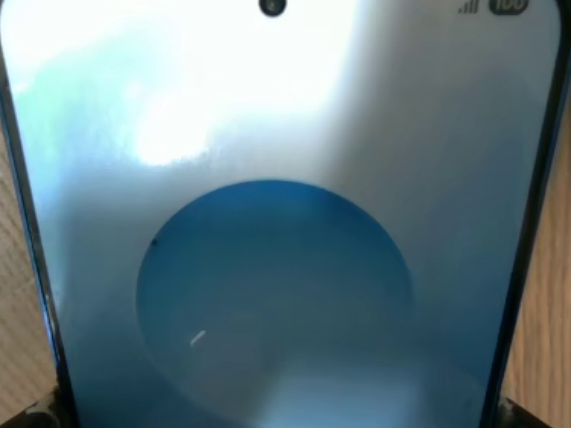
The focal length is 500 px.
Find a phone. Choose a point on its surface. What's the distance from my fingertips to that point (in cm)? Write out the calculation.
Where the fingertips would meet: pixel (278, 427), depth ≈ 9.5 cm
Phone: pixel (280, 131), depth ≈ 7.0 cm
Ahead = object depth − fingertip depth = 7.0 − 9.5 = -2.5 cm
Right of the fingertips ≈ 0.1 cm
Down from the fingertips ≈ -5.1 cm
Total distance = √(ahead² + right² + down²) = √((-2.5)² + 0.1² + (-5.1)²) = 5.7 cm
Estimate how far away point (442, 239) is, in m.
0.075
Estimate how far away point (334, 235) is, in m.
0.075
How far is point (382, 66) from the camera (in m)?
0.066
